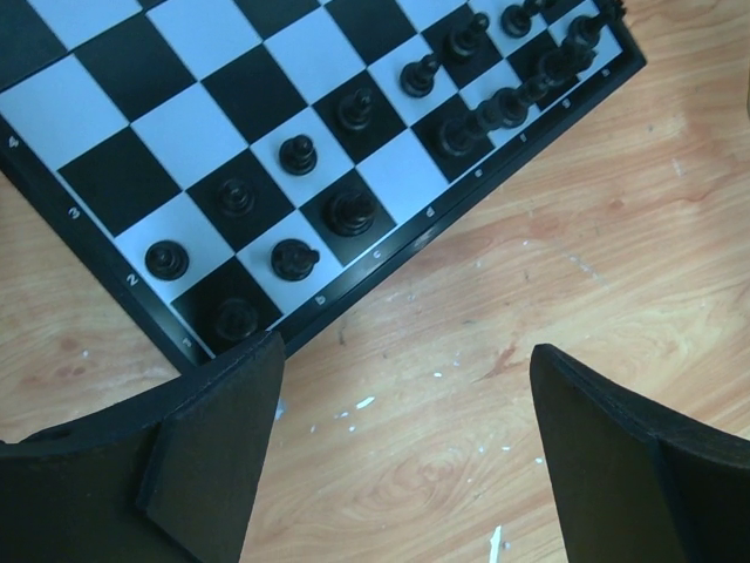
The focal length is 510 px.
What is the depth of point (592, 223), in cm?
28.0
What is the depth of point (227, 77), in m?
0.205
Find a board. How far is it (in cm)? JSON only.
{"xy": [137, 104], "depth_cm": 19.5}
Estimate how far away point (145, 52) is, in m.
0.196
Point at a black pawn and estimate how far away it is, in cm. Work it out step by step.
Position in the image: (417, 81)
Opposite edges: (411, 96), (425, 55)
Apparent span = √((425 - 411)² + (96 - 55)²) = 43 px
Physical span ≈ 1.9 cm
Depth = focal length × physical span / apparent span = 510 × 1.9 / 43 = 22.5 cm
